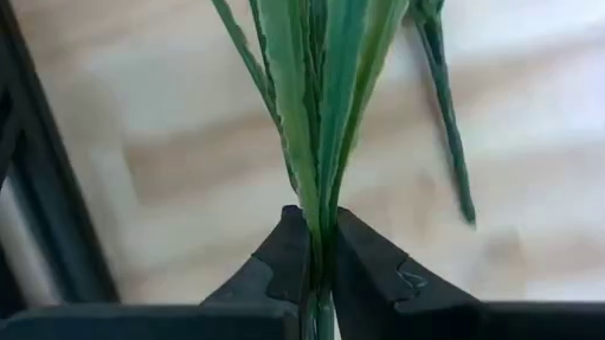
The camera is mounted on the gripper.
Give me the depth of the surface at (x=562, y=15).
0.169 m
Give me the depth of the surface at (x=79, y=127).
0.184 m
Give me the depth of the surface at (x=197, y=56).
0.175 m
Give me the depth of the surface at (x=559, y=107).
0.180 m
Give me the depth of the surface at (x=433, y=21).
0.169 m
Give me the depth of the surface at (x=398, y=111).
0.182 m
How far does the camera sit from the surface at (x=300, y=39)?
0.084 m
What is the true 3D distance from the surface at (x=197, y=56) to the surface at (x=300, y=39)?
0.105 m
